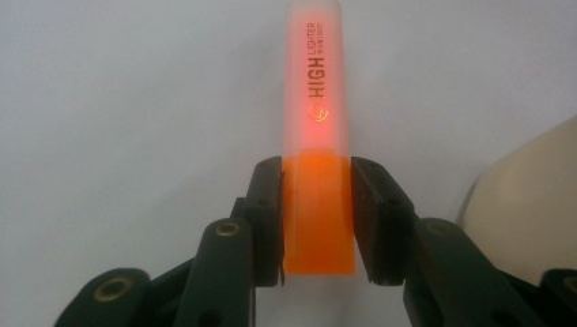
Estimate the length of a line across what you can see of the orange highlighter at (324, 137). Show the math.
Actual span ≈ 1.9 cm
Edges: (285, 137), (346, 137)
Apparent span = 346 - 285 = 61 px
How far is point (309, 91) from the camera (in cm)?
9.4
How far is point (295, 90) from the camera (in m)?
0.10
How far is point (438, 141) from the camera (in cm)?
15.8
